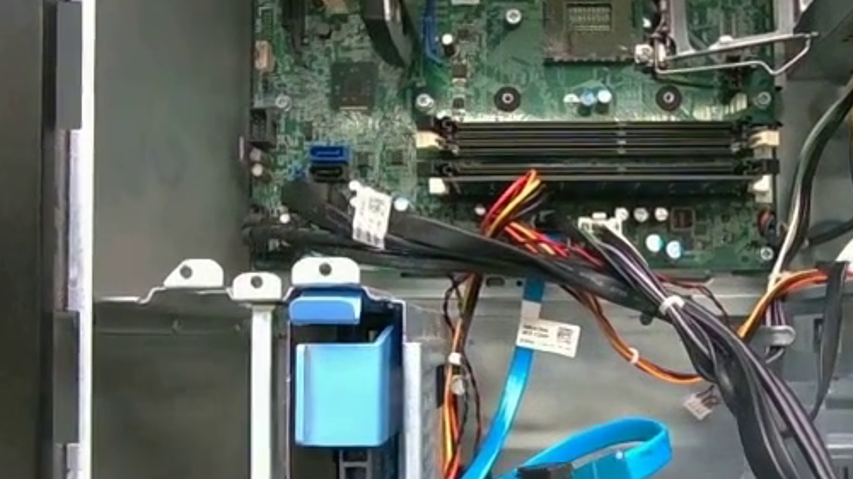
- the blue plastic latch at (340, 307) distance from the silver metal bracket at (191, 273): 4 centimetres
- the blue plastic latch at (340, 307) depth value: 17 centimetres
